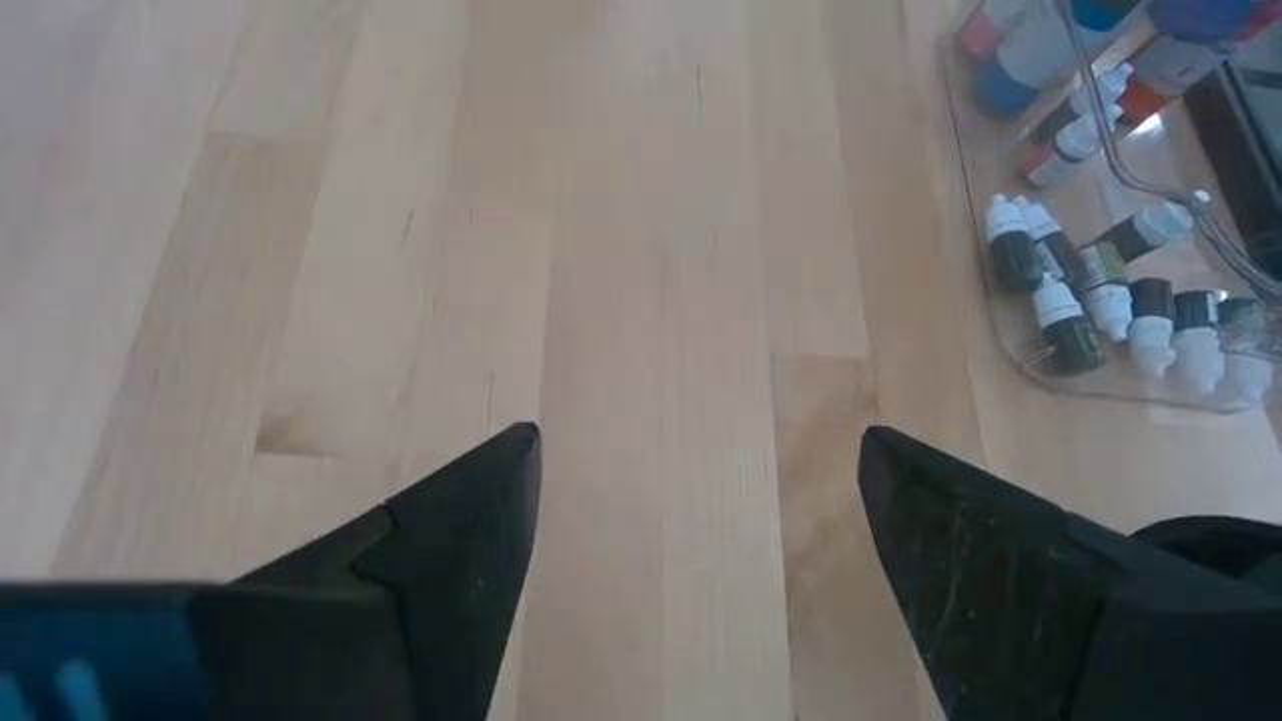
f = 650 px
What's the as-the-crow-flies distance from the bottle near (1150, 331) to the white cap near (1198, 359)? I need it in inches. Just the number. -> 1.0
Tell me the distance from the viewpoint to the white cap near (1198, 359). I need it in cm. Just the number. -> 29.2
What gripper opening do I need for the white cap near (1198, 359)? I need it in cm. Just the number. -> 2.2
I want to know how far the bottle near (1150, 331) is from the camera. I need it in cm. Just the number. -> 29.2
